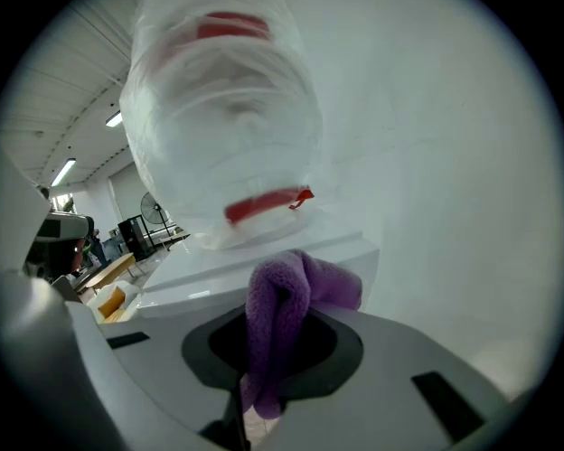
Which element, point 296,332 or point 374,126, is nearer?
point 296,332

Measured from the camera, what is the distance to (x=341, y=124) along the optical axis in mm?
417

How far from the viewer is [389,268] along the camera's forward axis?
1.273 feet

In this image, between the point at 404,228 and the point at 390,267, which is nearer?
the point at 404,228

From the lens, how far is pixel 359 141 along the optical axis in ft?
1.23

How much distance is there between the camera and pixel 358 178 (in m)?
0.44

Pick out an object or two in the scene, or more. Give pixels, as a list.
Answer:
- bottle [220, 114]
- purple cloth [282, 299]
- white top deck [260, 258]

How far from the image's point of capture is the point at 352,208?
517 mm

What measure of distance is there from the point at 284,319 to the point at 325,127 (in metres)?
0.67

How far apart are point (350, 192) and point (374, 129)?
9.80 inches

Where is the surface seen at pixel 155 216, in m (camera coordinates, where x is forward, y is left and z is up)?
(2.430, 2.862, 0.224)

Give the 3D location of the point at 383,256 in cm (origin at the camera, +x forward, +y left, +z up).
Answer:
(40.7, -35.3, -10.4)

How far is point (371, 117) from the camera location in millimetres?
293

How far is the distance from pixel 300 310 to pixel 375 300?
0.61 m

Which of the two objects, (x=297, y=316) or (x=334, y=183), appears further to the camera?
(x=334, y=183)

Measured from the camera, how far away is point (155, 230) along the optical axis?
122.93 inches

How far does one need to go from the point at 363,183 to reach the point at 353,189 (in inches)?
2.31

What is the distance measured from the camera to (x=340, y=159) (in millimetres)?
498
